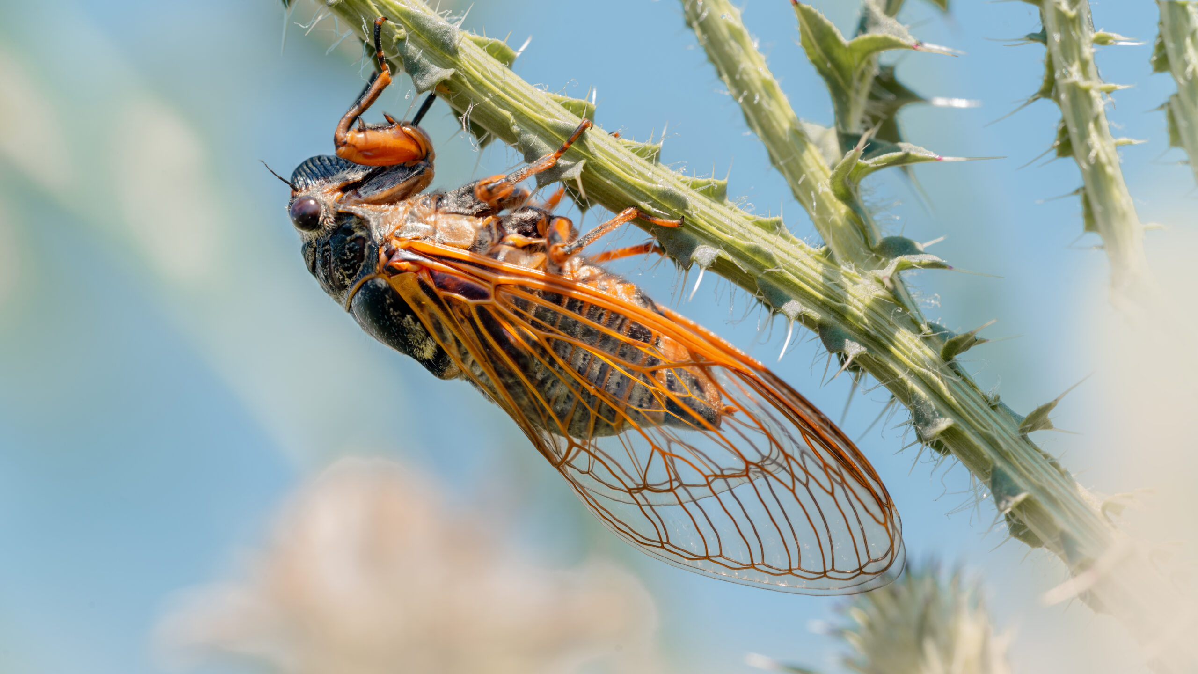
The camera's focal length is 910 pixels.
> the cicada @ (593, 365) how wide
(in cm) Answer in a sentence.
The physical width of the cicada @ (593, 365) comes out to 1 cm.
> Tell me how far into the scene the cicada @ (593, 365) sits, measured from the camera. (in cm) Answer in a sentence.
The camera is separated from the cicada @ (593, 365) by 4 cm.
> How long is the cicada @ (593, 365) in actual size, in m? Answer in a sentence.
The span of the cicada @ (593, 365) along its longest direction is 0.03 m.
